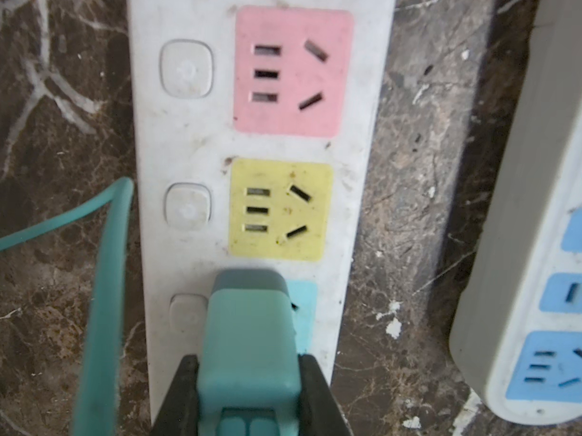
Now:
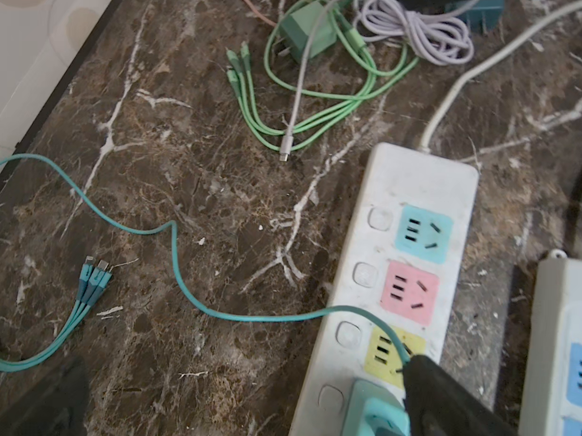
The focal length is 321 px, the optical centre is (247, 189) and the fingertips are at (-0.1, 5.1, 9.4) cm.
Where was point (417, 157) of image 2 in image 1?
out of view
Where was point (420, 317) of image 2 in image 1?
[319, 123]
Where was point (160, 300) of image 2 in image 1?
out of view
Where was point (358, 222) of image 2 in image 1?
out of view
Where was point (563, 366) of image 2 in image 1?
out of view
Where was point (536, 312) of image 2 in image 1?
[546, 21]
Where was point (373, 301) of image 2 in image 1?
[219, 125]
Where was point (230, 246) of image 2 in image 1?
out of view
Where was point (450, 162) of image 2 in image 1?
out of view
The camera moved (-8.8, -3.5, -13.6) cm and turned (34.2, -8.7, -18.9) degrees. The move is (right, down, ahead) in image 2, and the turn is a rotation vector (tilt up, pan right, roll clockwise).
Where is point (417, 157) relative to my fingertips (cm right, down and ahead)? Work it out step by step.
Same point in image 1: out of view, so can't triangulate
Depth by eye ≈ 25.3 cm
Right of the camera ≈ 13.5 cm
Down from the camera ≈ -2.4 cm
Offset = (right, down, depth) − fingertips = (13.5, -2.4, 25.3) − (-0.1, 5.1, 9.4) = (13.6, -7.5, 15.9) cm
Between the fingers? no
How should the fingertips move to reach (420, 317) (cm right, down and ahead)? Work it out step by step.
Same point in image 1: (319, 123)
Lens distortion: small
Corrected for the turn = (319, 123) rotated by (-34.2, 8.7, 18.9) degrees = (367, 363)
Shift in x = 367 − 420 = -53 px
Pixels from centre = 367 − 247 = 120 px
Depth = (focal length × move right − pixels from centre × move ahead) / shift = (321 × (-8.8) − 120 × (-13.6)) / (-53) = (-2824.8 − (-1632)) / (-53) = -1192.8 / (-53) = 22.5 cm
Right of the camera ≈ 12.2 cm
Down from the camera ≈ 8.4 cm
Offset = (right, down, depth) − fingertips = (12.2, 8.4, 22.5) − (-0.1, 5.1, 9.4) = (12.3, 3.3, 13.1) cm
Between the fingers? no
